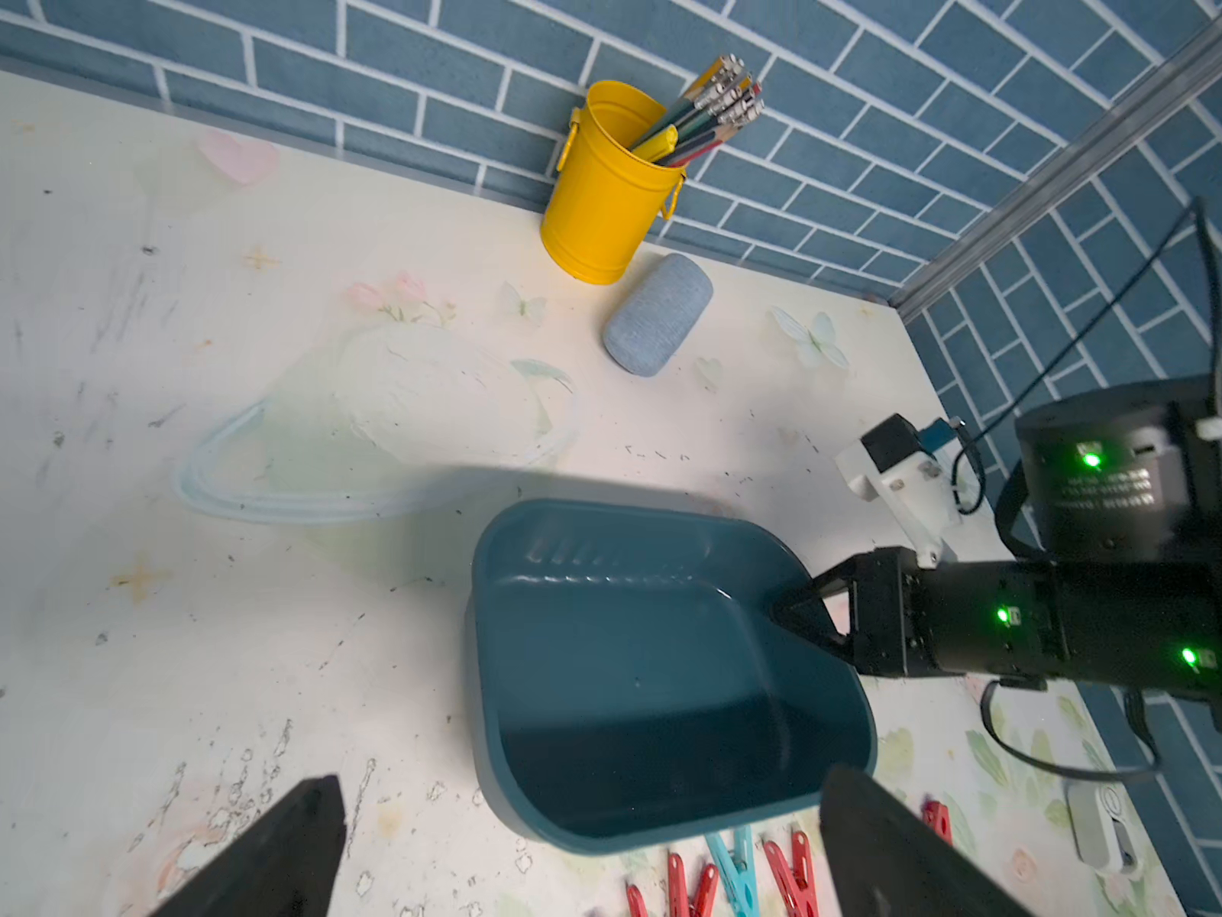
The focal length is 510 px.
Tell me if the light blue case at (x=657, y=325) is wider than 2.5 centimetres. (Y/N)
Y
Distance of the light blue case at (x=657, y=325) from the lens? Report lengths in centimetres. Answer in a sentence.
The light blue case at (x=657, y=325) appears at a camera distance of 45.0 centimetres.
